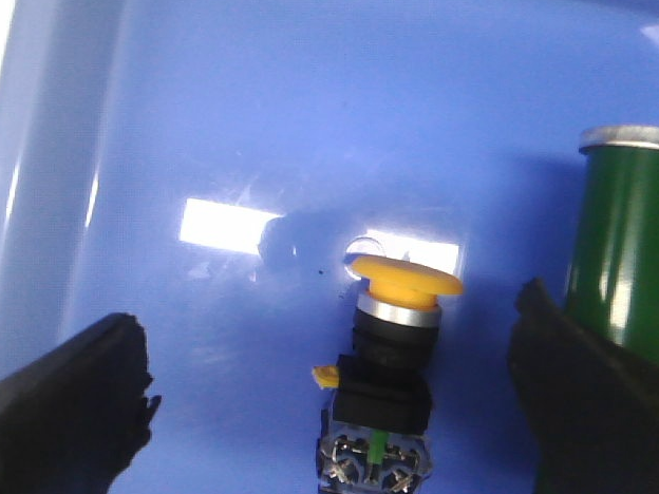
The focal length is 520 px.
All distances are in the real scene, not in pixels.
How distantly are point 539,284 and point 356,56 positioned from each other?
0.128m

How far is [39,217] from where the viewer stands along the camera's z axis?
183 mm

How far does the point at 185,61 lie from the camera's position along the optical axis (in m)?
0.201

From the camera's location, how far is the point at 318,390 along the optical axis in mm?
201

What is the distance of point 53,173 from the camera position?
0.606 feet

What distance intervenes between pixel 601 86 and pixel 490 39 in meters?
0.046

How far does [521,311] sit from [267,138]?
12.6 cm

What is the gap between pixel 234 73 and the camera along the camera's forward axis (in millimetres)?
201

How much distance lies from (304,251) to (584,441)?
0.433 feet

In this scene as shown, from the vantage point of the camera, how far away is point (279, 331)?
0.201 m

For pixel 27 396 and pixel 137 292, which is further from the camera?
pixel 137 292

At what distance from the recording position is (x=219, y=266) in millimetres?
201

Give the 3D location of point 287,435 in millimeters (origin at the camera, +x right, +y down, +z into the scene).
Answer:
(-16, 72, 201)

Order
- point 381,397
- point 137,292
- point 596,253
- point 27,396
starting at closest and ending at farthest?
point 27,396
point 596,253
point 381,397
point 137,292

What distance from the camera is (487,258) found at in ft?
0.659

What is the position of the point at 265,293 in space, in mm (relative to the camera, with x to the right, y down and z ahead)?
(-25, 18, 201)

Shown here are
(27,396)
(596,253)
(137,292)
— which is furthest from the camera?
(137,292)

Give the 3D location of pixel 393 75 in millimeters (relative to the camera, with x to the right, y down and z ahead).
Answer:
(25, -67, 201)

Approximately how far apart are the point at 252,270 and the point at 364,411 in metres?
0.067

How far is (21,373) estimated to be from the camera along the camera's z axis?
7.6cm

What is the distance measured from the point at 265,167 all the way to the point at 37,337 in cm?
10.4

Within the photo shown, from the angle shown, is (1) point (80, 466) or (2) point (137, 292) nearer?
(1) point (80, 466)

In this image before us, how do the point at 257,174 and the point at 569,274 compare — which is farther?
the point at 257,174
